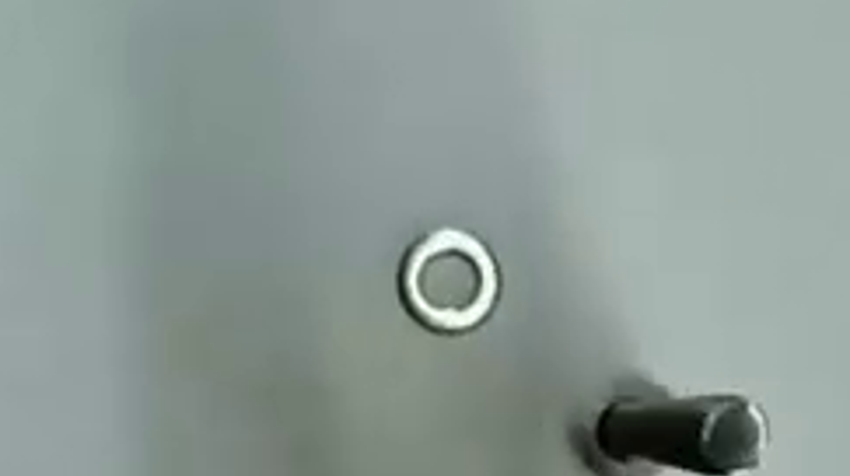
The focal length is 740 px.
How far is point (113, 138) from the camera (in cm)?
15.0
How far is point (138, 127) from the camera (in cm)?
15.0
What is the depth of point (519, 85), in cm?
14.9
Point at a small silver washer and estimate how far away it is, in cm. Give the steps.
Pixel: (449, 243)
Endpoints: (412, 245), (484, 316)
Span in the image = √((484 − 412)² + (316 − 245)²) = 101 px
Physical span ≈ 1.9 cm
Distance from the camera = focal length × physical span / span in the image = 740 × 1.9 / 101 = 13.9 cm
